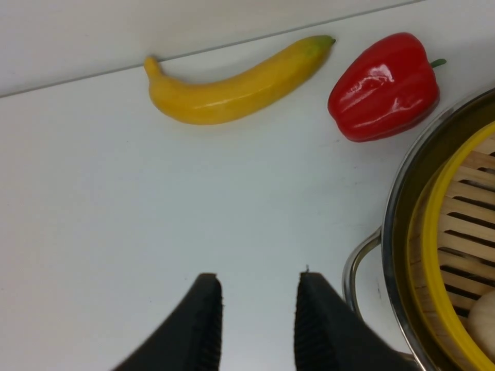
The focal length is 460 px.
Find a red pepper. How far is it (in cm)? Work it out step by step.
Position in the image: (384, 93)
Opposite edges: (356, 59), (419, 122)
Size in the image = sqrt((419 - 356)^2 + (122 - 59)^2) = 89 px
Physical size ≈ 7.4 cm
Depth = focal length * physical size / size in the image = 460 * 7.4 / 89 = 38.2 cm
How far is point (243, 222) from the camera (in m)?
0.426
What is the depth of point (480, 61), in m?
0.436
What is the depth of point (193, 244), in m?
0.428
